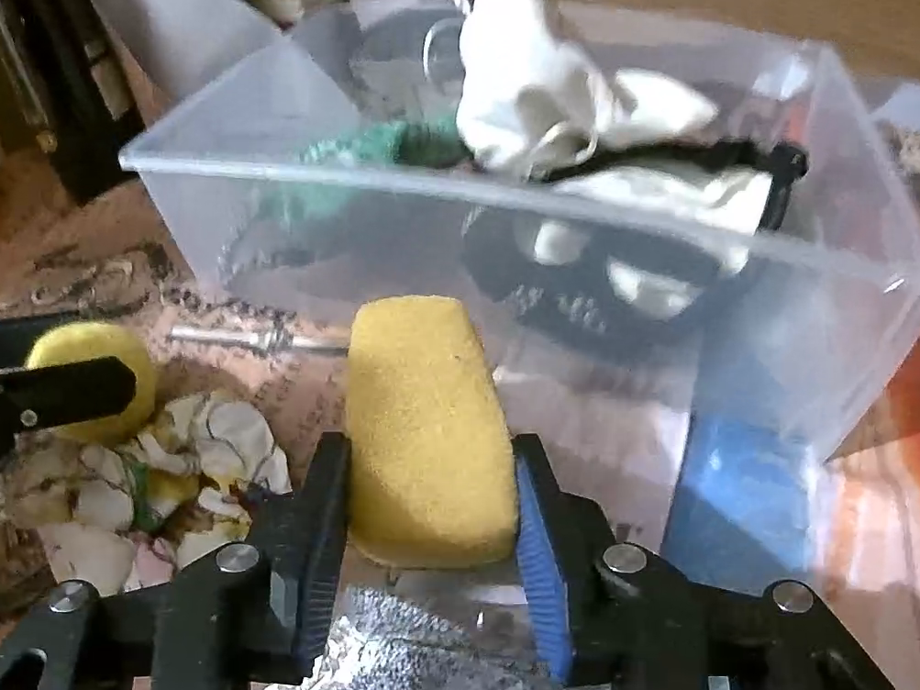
- What's the yellow sponge @ 427,432's width? No need to be exact.
- 34 mm
- Kindly provide the distance between the floral cloth @ 166,478 and the yellow sponge @ 427,432. No need to be exact.
- 91 mm
- Distance from camera: which is greater, the floral cloth @ 166,478 or the yellow sponge @ 427,432?
- The floral cloth
